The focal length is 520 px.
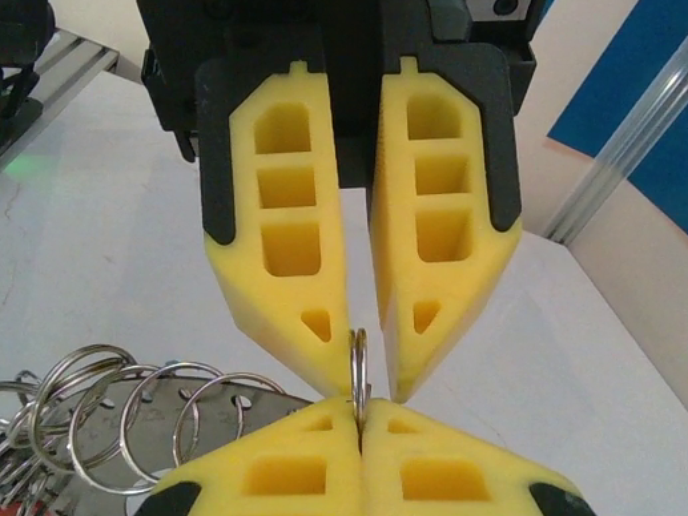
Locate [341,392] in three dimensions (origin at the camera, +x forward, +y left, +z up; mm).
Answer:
(94, 0, -24)

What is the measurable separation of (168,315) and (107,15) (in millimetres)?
467

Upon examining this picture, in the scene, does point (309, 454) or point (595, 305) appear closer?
point (309, 454)

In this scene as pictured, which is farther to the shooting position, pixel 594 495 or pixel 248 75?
pixel 594 495

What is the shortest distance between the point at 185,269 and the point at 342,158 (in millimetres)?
279

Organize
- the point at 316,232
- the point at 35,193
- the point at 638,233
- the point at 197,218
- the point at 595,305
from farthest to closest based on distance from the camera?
the point at 638,233, the point at 595,305, the point at 197,218, the point at 35,193, the point at 316,232

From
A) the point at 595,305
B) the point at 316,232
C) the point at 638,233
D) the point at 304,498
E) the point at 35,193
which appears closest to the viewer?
the point at 304,498

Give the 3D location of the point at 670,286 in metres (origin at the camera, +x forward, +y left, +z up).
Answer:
(0.673, -0.427, -0.037)

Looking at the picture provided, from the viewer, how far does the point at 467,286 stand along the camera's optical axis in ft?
0.319

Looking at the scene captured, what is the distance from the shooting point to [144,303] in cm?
35.7

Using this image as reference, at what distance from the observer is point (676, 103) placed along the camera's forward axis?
73.4 centimetres

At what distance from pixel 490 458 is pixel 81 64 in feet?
2.160

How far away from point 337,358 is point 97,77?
1.979ft

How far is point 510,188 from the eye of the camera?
102 mm

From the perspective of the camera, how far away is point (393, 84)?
0.105 meters

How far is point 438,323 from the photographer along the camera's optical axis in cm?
9.6

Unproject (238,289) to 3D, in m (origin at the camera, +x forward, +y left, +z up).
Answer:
(0.097, 0.019, -0.006)

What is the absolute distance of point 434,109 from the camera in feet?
0.351

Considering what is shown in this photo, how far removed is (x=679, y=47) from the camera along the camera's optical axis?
0.711 m

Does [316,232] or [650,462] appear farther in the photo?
[650,462]

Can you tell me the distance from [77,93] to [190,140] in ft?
1.539

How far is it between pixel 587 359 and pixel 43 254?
52.3cm

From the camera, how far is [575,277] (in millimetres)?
737
